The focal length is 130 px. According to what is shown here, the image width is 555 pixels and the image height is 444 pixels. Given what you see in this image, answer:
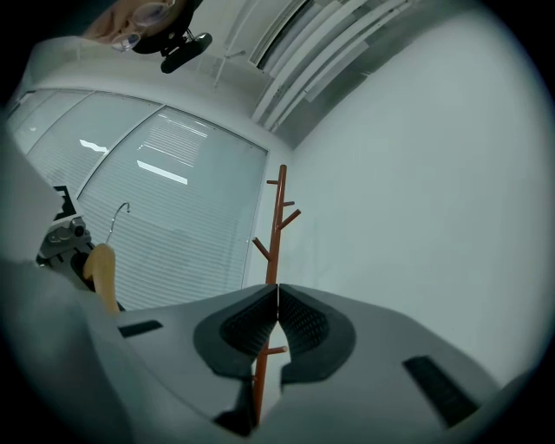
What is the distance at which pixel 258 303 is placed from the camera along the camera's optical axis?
80 mm

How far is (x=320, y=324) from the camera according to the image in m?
0.06

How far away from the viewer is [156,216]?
0.50 metres

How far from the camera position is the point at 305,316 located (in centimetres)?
7.3

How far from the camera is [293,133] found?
1.22 metres

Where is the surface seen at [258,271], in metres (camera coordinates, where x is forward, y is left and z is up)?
(0.680, 0.109, -0.291)

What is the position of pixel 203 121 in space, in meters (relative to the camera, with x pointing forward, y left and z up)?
(0.733, 0.539, 0.691)

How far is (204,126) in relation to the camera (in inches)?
28.94

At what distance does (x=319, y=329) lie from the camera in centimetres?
5.8

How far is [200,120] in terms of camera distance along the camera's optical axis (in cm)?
72.3

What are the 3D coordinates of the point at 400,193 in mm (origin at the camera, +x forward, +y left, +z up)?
(335, -398, 81)

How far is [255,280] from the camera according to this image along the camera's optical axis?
658 mm
